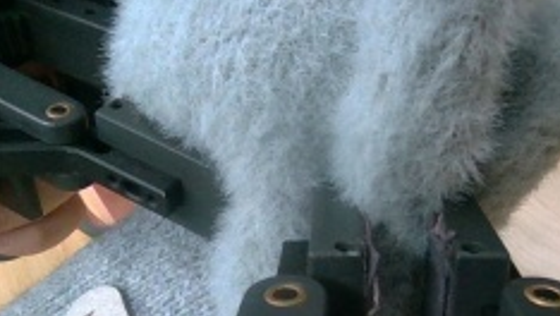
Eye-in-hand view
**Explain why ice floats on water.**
Ice is less dense than liquid water because water expands as it freezes.

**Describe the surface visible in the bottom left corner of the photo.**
It is a pale, light brown surface that looks like wood.

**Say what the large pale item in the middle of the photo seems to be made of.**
Fluffy fur or plush fabric

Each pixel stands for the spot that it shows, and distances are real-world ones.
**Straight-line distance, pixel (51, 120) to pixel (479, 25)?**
0.093 meters

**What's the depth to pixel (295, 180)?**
0.111 meters

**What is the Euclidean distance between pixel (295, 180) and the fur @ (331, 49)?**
0.028 meters

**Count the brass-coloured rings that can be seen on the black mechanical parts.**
There are three brass-coloured rings in view.

